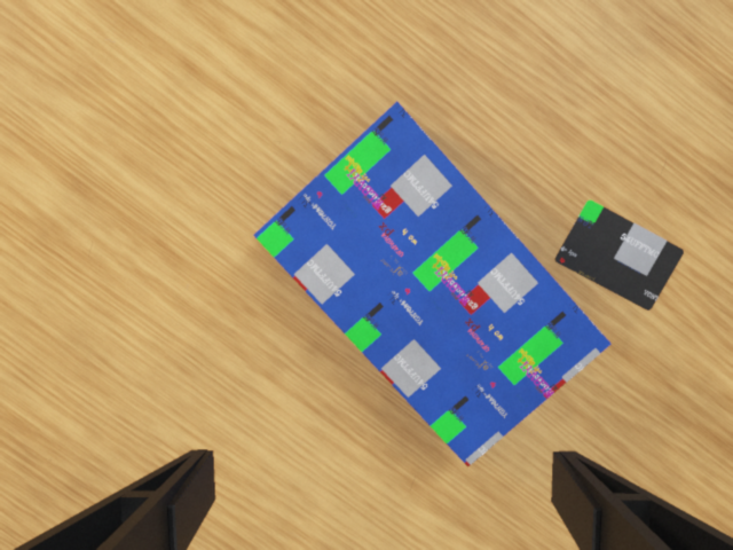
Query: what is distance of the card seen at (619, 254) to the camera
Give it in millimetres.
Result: 406 millimetres
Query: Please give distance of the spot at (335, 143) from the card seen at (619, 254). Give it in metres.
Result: 0.235 metres
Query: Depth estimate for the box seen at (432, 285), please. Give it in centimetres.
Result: 36.3 centimetres
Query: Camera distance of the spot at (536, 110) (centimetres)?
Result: 39.7 centimetres
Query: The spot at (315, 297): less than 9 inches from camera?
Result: no
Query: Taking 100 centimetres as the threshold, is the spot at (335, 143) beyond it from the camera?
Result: no
